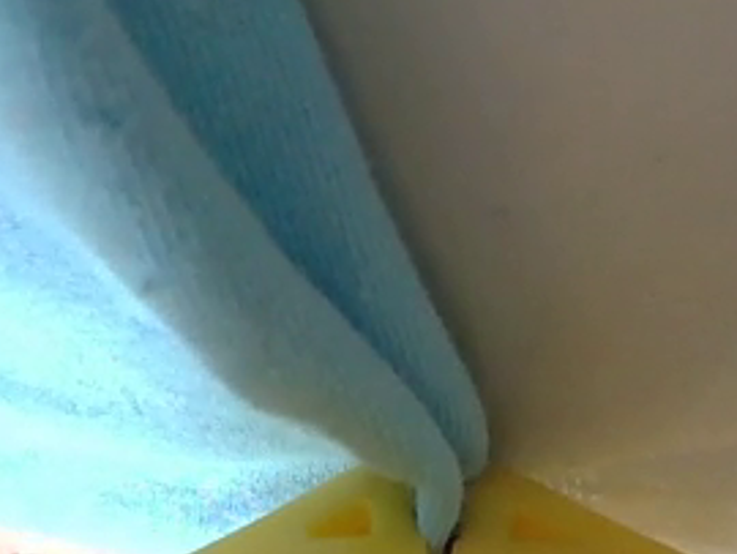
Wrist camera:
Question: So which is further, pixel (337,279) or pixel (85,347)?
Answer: Pixel (85,347) is the more distant one.

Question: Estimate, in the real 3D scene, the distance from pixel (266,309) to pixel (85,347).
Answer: Around 26 mm, point to point.

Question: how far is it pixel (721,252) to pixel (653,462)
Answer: ~26 mm

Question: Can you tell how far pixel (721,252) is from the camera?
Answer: Estimated at 62 mm.

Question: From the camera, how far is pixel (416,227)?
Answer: About 74 mm.

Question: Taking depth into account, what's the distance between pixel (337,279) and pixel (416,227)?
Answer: My estimate is 9 mm.

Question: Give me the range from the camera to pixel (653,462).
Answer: It's about 83 mm away.

